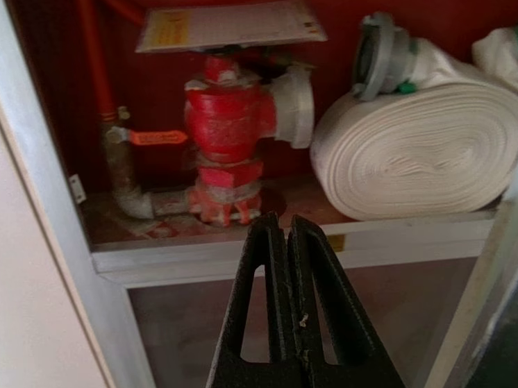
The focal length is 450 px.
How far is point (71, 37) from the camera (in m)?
0.56
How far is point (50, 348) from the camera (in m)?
1.09
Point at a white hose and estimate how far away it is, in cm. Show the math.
Position in the image: (413, 153)
Edge pixels: (338, 100), (501, 192)
Span in the image = √((501 − 338)² + (192 − 100)²) = 187 px
Real span ≈ 26.7 cm
Distance from the camera = focal length × real span / span in the image = 450 × 26.7 / 187 = 64.3 cm
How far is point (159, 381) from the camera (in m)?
0.84
